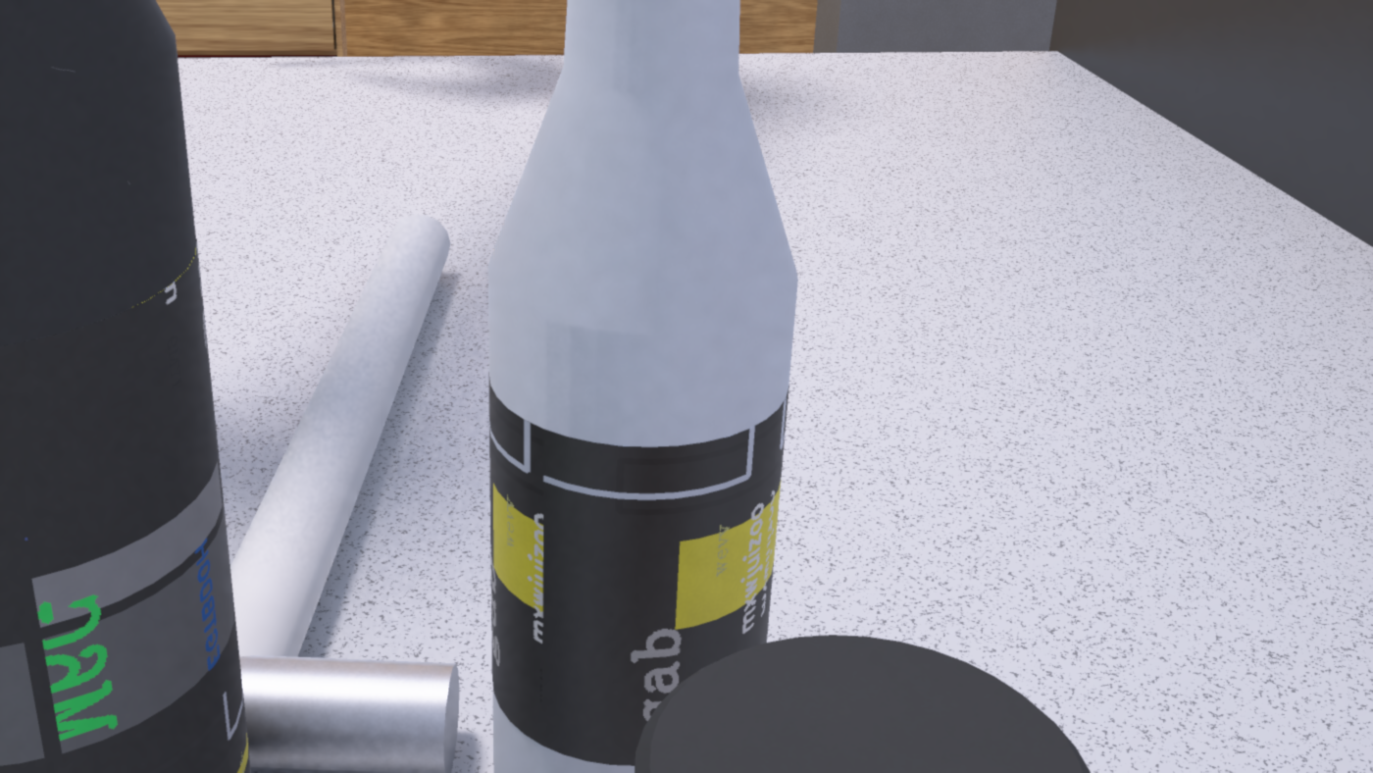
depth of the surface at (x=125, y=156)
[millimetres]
233 mm.
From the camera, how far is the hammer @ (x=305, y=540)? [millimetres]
415 mm.
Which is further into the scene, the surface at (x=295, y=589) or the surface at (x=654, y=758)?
The surface at (x=295, y=589).
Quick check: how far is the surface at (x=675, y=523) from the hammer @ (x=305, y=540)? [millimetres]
161 mm.
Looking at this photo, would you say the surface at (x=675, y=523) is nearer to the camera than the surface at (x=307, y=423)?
Yep.
